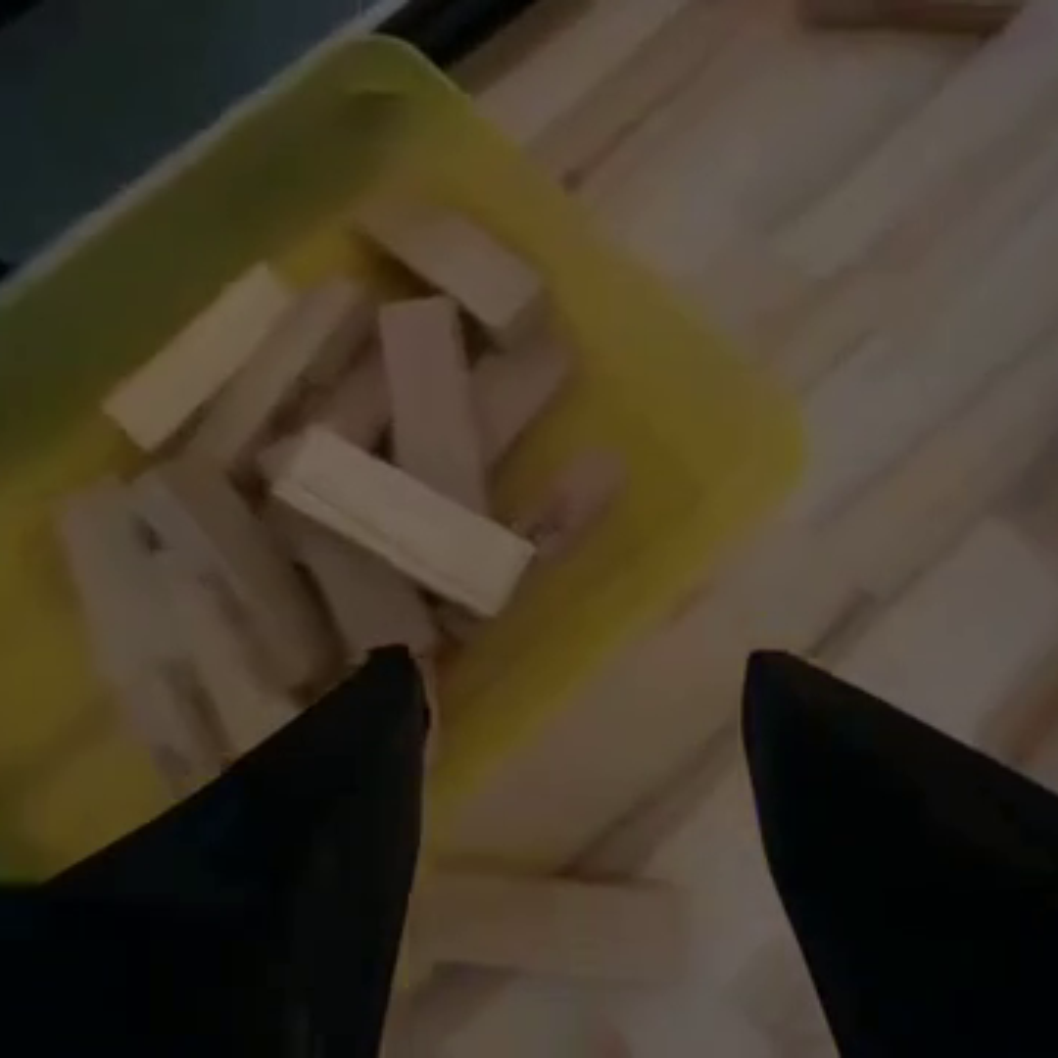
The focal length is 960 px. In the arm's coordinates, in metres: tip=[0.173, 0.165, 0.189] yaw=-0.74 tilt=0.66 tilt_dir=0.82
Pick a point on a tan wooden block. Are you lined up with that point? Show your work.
Tan wooden block: pixel (421, 333)
Going straight down, the gripper lands at: (539, 790)
Offset right in the picture ~ -0.036 m
Offset up in the picture ~ 0.133 m
Picture right, in the arm's axes = (cos(yaw), sin(yaw)) = (cos(-0.74), sin(-0.74)) = (0.738, -0.674)
Picture up, in the arm's axes = (-sin(yaw), cos(yaw)) = (0.674, 0.738)
Move = offset right * picture right + offset up * picture up = -0.036 * (0.738, -0.674) + 0.133 * (0.674, 0.738) = (0.063, 0.122) m
New position = tip + move = (0.173, 0.165) + (0.063, 0.122) = (0.236, 0.287) m
Length of the move = sqrt(0.063**2 + 0.122**2) = 0.137 m
Lined up (within 0.02 m)? 0.137 >= 0.02, so no
